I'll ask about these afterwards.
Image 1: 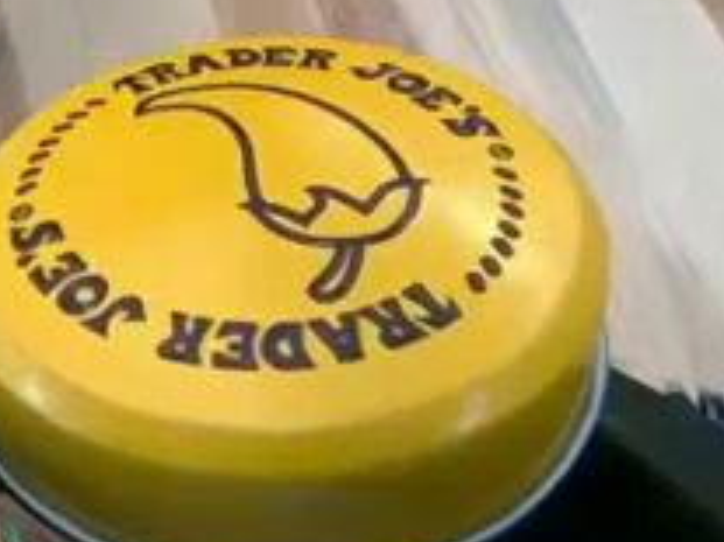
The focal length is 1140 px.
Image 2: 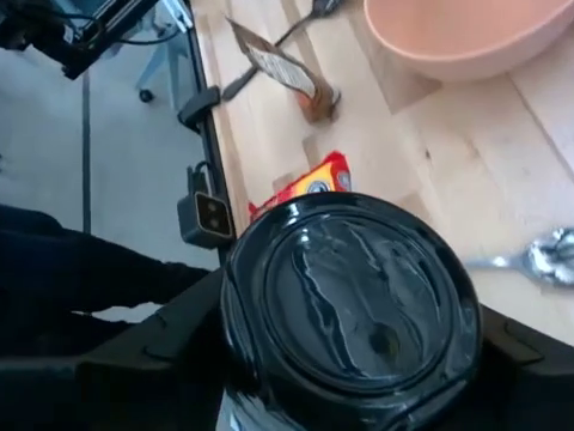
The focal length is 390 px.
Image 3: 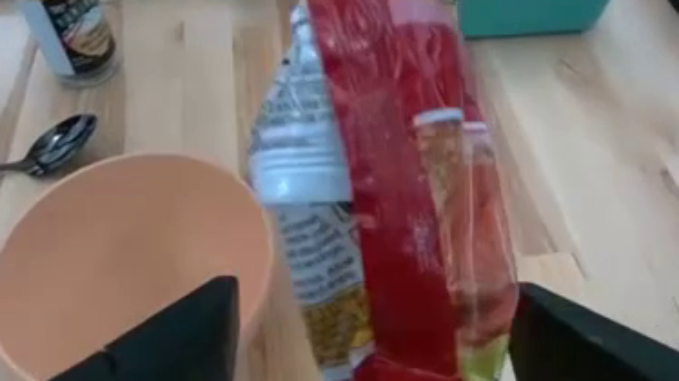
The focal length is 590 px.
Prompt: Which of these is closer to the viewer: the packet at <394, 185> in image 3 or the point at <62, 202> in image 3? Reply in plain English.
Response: The packet at <394, 185> in image 3, I think.

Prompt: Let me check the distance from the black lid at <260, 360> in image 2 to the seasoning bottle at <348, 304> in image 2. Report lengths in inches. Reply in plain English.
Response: Estimated: 0.6 inches.

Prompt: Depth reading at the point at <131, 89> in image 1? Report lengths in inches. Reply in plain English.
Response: The point at <131, 89> in image 1 sits about 3.6 inches away.

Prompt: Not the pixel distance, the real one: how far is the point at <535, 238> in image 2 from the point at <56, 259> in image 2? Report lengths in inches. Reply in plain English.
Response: roughly 30.9 inches

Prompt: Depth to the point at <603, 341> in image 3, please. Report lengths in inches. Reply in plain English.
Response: Around 3.0 inches.

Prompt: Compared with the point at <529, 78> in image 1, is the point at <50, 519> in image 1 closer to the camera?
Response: yes

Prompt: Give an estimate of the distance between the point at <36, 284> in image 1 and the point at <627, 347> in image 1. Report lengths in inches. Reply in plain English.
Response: I'd say 13.0 inches.

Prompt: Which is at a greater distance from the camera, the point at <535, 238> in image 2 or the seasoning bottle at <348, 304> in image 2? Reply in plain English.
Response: The point at <535, 238> in image 2 is further.

